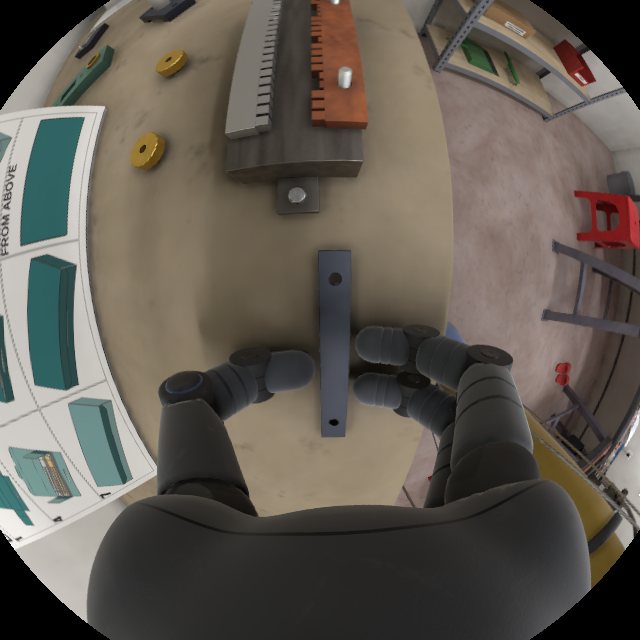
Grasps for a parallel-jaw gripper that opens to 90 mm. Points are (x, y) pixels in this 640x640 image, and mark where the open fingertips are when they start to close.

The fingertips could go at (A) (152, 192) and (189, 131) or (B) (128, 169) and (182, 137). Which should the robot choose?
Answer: B

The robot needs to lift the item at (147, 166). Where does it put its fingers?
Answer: [[137, 183], [171, 125]]

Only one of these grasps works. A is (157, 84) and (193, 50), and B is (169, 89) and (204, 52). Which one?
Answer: A

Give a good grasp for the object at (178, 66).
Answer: [[153, 85], [199, 49]]

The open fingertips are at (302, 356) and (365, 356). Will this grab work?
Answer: Yes

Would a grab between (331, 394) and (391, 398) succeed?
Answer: No

